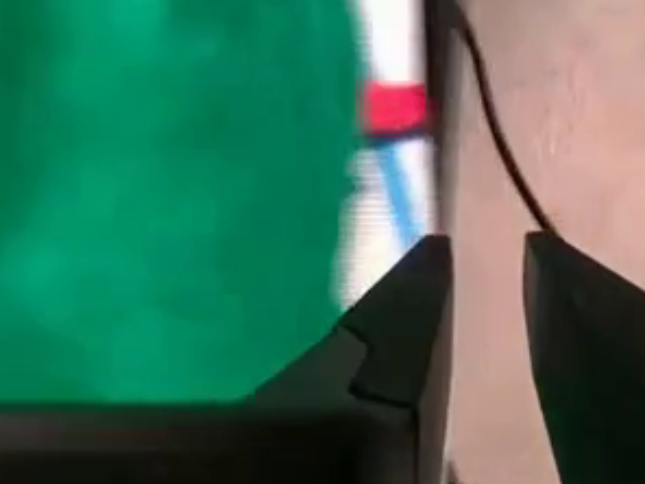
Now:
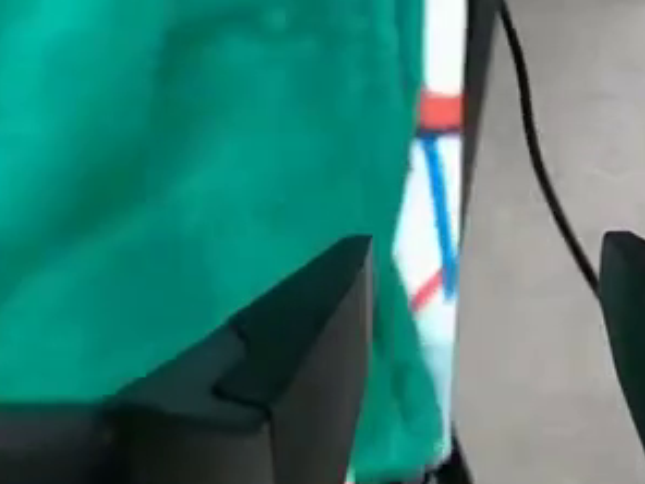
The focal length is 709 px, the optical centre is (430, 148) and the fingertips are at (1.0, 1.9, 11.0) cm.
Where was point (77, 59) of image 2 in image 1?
out of view
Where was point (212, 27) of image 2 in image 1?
[74, 19]
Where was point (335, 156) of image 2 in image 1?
[255, 180]
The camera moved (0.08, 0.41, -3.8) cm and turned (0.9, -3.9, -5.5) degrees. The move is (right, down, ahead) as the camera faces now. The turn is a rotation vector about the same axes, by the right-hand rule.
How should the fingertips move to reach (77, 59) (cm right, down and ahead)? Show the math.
Same point in image 1: out of view, so can't triangulate
Estimated depth: about 15.0 cm
Right of the camera = (x - centre x) * depth / focal length = (77 - 430) * 15.0 / 709 = -7.5 cm
Down from the camera = (y - centre y) * depth / focal length = (59 - 148) * 15.0 / 709 = -1.9 cm
From the fingertips = (right, down, depth) - fingertips = (-7.5, -1.9, 15.0) - (1.0, 1.9, 11.0) = (-8.5, -3.8, 4.0) cm
Between the fingers? no
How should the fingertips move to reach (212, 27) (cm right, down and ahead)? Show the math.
Same point in image 1: (74, 19)
Lens distortion: small
With the camera's turn undone = (74, 19) rotated by (-0.9, 3.9, 5.5) degrees = (146, 4)
Disparity in x = 146 - 212 = -66 px
Pixels from centre = 146 - 430 = -284 px
Depth = (focal length * move right - pixels from centre * move ahead) / disparity = (709 * 0.08 - (-284) * (-3.8)) / (-66) = (56.72 - 1079.2) / (-66) = -1022.48 / (-66) = 15.5 cm
Right of the camera = (x - centre x) * depth / focal length = (212 - 430) * 15.5 / 709 = -4.8 cm
Down from the camera = (y - centre y) * depth / focal length = (27 - 148) * 15.5 / 709 = -2.6 cm
From the fingertips = (right, down, depth) - fingertips = (-4.8, -2.6, 15.5) - (1.0, 1.9, 11.0) = (-5.8, -4.5, 4.5) cm
Between the fingers? no
